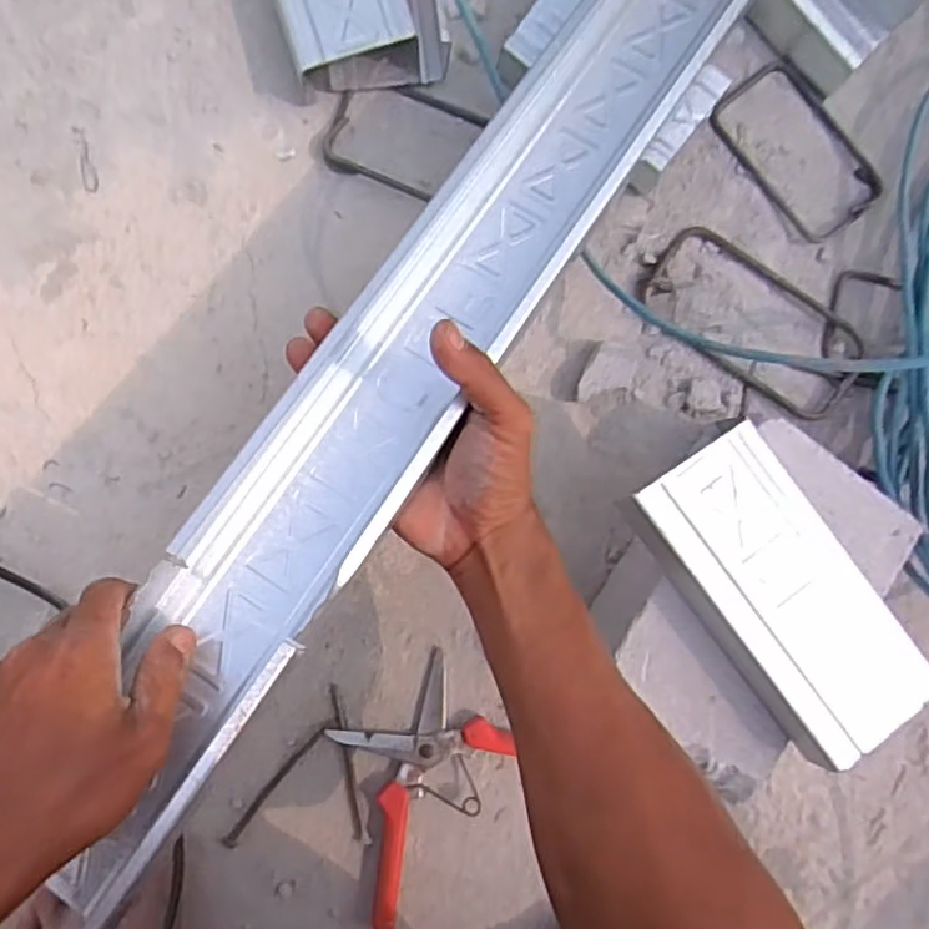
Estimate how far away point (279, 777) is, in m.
0.469
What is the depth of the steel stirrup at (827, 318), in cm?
50.5
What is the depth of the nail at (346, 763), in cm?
47.4
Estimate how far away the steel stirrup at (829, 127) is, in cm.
51.3
